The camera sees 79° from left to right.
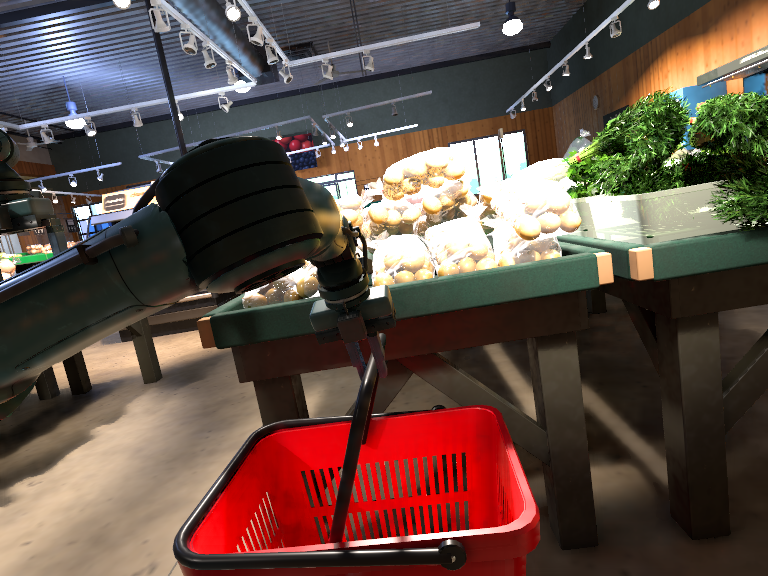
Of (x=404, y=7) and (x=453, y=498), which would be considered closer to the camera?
(x=453, y=498)

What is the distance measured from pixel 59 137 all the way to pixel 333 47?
8601 mm

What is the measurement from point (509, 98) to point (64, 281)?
46.263 ft

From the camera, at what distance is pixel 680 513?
1.110 metres

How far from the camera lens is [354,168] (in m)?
13.264

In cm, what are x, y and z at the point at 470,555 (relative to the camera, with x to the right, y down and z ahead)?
(10.7, 33.0, 57.0)

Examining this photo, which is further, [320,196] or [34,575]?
[34,575]

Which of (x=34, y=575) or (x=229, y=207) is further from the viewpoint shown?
(x=34, y=575)

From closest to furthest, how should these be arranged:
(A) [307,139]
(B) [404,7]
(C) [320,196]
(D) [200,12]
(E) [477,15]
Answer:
(C) [320,196] → (D) [200,12] → (B) [404,7] → (E) [477,15] → (A) [307,139]

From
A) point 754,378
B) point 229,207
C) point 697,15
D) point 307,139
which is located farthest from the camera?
point 307,139

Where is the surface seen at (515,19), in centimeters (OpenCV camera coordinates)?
(226.7, -462.9, 796.6)

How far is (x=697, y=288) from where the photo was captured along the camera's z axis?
0.958m

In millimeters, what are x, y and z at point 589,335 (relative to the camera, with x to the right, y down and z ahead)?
(1156, 267, 2600)

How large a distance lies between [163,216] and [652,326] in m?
1.186

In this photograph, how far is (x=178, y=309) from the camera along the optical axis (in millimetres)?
4699

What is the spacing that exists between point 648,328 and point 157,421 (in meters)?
2.330

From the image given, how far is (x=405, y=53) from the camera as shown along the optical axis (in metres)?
11.227

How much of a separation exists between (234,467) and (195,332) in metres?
4.272

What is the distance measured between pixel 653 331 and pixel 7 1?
8.858 m

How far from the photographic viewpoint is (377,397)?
1.078 meters

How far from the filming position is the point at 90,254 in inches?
10.66

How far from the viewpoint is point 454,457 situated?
160.2 cm

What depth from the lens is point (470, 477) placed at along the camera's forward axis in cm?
92.3
